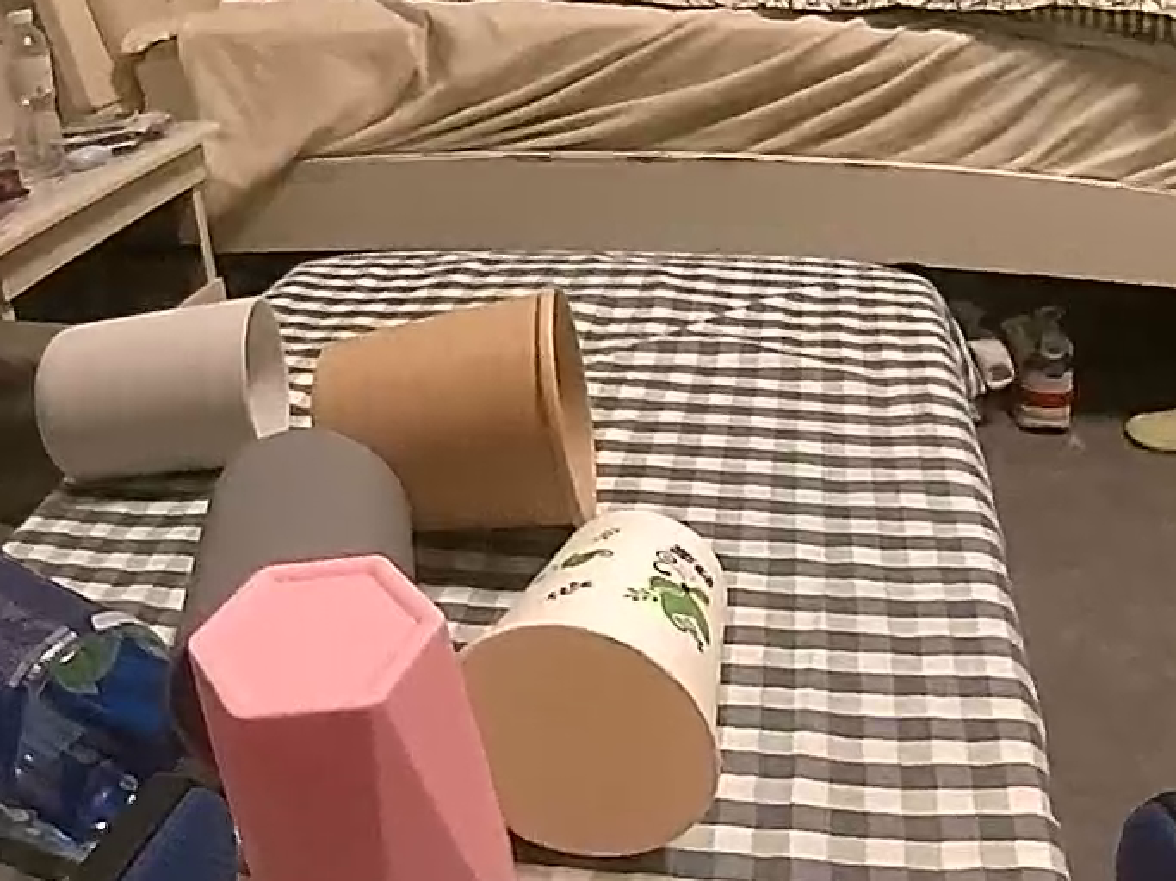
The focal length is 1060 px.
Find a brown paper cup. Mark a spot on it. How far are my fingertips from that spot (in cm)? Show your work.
Where the fingertips would meet: at (689, 774), depth ≈ 12.9 cm
Brown paper cup: at (467, 401), depth ≈ 33.7 cm
Ahead = object depth - fingertip depth = 33.7 - 12.9 = 20.8 cm
Right of the fingertips ≈ -6.9 cm
Down from the fingertips ≈ -6.2 cm
Distance = √(ahead² + right² + down²) = √(20.8² + (-6.9)² + (-6.2)²) = 22.8 cm
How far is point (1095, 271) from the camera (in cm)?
130.3
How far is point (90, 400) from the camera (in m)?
0.383
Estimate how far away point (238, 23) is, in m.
1.341
